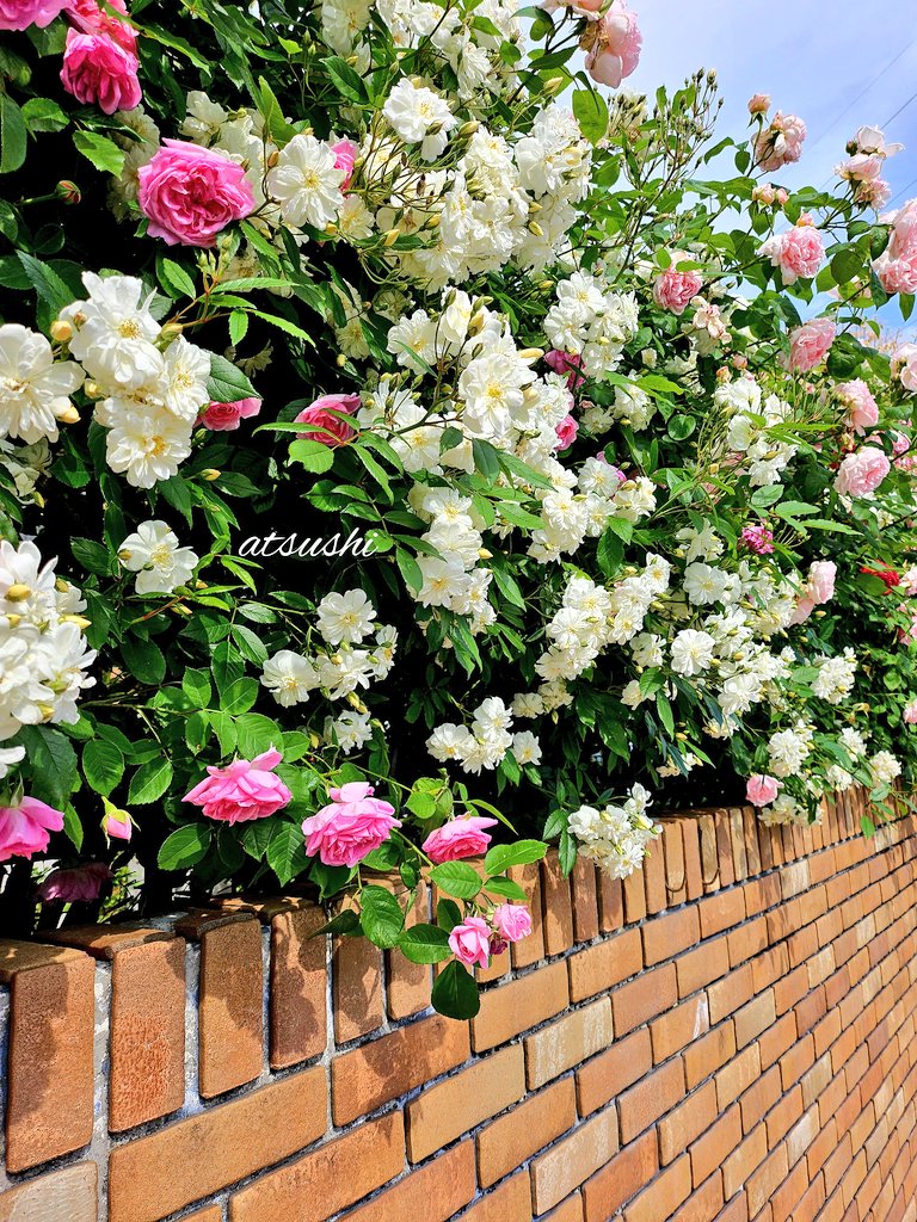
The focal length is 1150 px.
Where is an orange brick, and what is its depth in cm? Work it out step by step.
Pixel: (395, 1065)
Endpoints: (332, 1099), (467, 1026)
Size in pixels = sqrt((467 - 332)^2 + (1099 - 1026)^2) = 153 px
True size ≈ 14.5 cm
Distance from the camera = focal length * true size / size in pixels = 1150 * 14.5 / 153 = 109.0 cm
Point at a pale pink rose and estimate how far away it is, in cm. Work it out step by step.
Pixel: (192, 193)
Endpoints: (139, 189), (253, 199)
Size in pixels = sqrt((253 - 139)^2 + (199 - 189)^2) = 114 px
True size ≈ 9.4 cm
Distance from the camera = focal length * true size / size in pixels = 1150 * 9.4 / 114 = 94.8 cm
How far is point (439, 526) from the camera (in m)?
1.08
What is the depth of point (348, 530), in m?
1.10
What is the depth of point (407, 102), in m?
1.07
